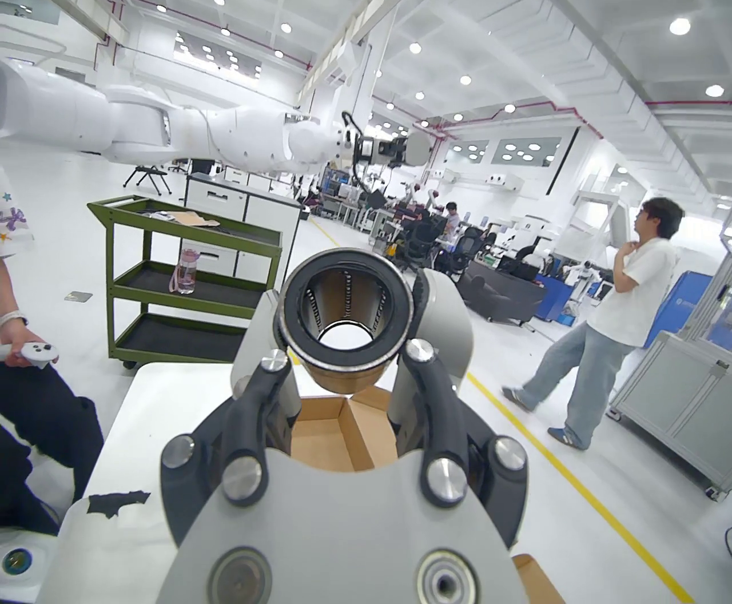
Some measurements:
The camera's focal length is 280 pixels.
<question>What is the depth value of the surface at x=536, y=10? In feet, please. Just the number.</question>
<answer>7.5</answer>
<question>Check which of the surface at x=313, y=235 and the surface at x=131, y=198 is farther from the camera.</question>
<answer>surface at x=313, y=235</answer>
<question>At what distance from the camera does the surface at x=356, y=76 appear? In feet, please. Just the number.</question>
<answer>12.5</answer>
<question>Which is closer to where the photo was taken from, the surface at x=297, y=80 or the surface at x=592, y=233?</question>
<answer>surface at x=592, y=233</answer>
